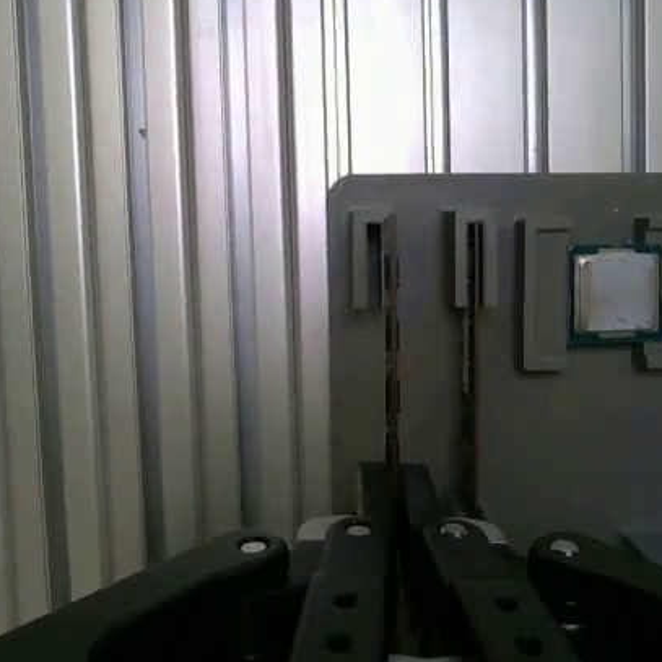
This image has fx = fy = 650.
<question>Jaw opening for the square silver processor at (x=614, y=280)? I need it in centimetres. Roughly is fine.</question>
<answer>3 centimetres</answer>
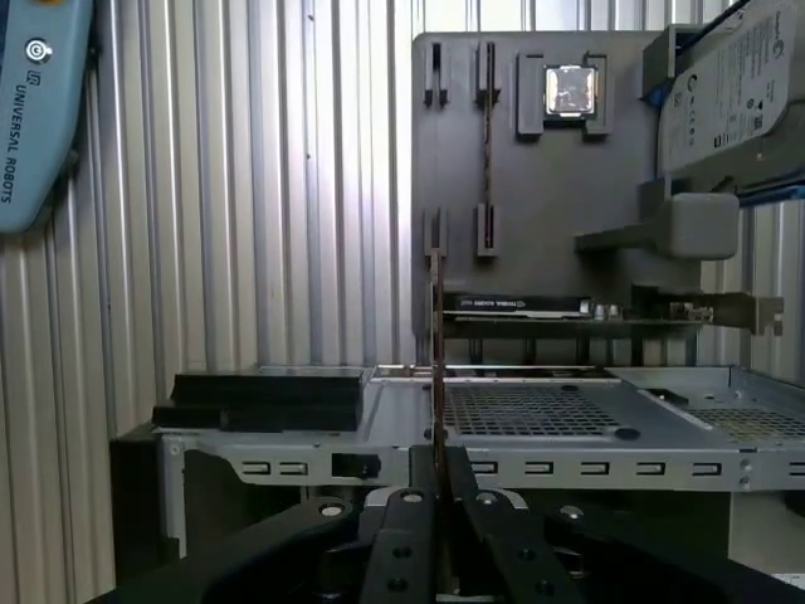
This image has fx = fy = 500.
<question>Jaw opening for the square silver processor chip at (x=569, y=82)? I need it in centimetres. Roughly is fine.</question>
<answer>3 centimetres</answer>
